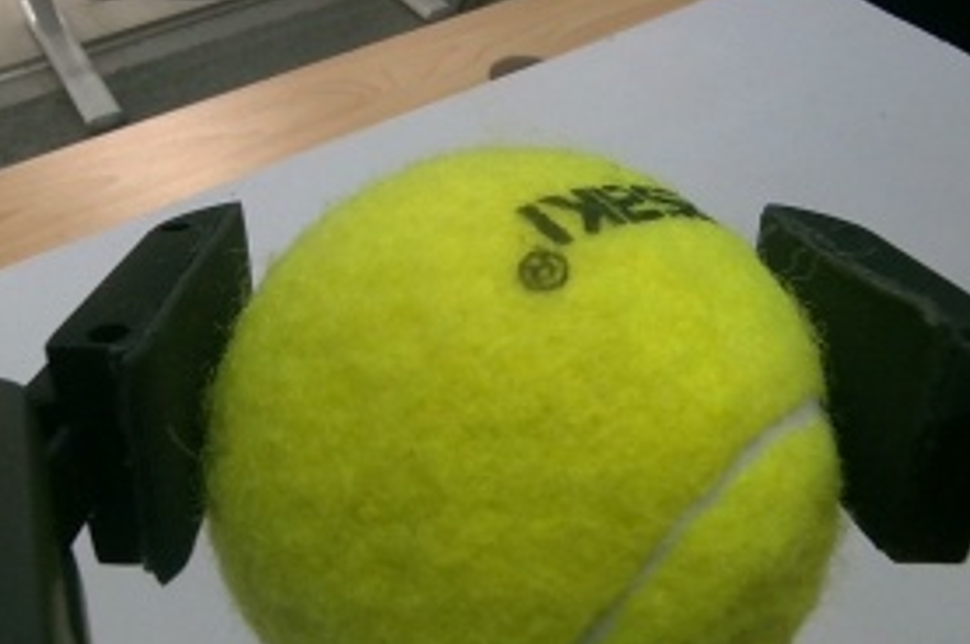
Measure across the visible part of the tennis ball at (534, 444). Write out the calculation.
Actual size ≈ 6.4 cm
Edge pixels: (215, 444), (831, 444)
Apparent size = 831 − 215 = 616 px
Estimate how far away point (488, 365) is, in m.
0.07
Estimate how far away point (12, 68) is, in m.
1.59
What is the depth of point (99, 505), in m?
0.08
